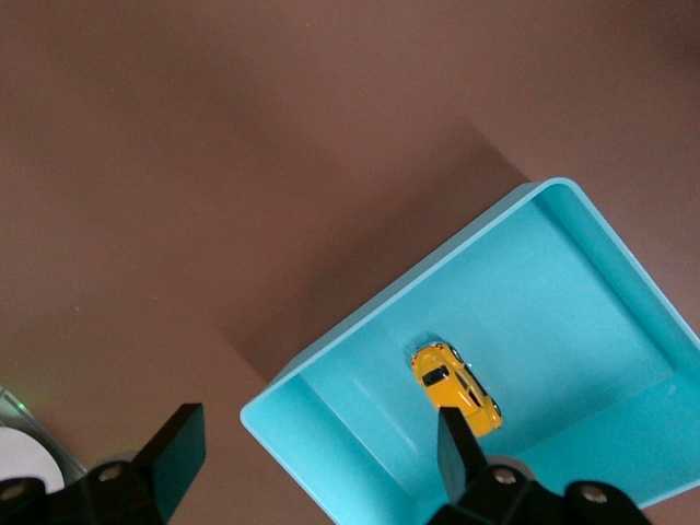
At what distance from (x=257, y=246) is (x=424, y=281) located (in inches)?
6.74

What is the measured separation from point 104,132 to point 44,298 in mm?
225

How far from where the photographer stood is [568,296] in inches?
14.95

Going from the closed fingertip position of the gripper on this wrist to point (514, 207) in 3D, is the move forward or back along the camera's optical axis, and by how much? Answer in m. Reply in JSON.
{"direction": "forward", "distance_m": 0.114}

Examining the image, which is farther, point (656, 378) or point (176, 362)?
point (176, 362)

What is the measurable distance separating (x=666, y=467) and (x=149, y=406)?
0.528m

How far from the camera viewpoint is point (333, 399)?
457 millimetres

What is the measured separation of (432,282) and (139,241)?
316mm

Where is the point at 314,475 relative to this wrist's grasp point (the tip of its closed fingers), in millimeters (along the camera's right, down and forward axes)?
(-24, 132, 219)

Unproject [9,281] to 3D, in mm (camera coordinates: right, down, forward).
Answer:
(-420, 21, 512)

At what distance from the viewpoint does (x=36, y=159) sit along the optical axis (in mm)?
457

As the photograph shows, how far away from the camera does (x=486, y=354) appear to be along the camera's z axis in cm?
41.1

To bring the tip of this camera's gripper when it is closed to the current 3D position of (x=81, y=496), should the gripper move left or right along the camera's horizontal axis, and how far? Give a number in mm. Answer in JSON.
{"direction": "left", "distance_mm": 54}

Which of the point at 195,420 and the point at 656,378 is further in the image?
the point at 656,378

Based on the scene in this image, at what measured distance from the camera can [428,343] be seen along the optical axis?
41.8cm

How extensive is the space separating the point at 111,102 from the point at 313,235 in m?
0.245

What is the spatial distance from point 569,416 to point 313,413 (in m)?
0.252

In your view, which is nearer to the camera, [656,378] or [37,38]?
[656,378]

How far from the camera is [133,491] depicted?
0.333ft

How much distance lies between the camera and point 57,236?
1.574ft

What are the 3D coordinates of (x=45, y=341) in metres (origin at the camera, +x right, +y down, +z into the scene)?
(-0.386, 0.098, 0.527)

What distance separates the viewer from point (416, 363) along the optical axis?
0.405 metres

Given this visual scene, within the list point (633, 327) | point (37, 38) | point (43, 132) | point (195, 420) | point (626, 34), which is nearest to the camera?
point (195, 420)

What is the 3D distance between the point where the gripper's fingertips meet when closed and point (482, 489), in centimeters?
7.6

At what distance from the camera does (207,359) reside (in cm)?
48.2

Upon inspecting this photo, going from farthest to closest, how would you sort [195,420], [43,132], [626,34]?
[43,132] > [626,34] > [195,420]

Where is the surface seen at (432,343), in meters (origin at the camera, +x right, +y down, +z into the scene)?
(0.077, 0.077, 0.409)
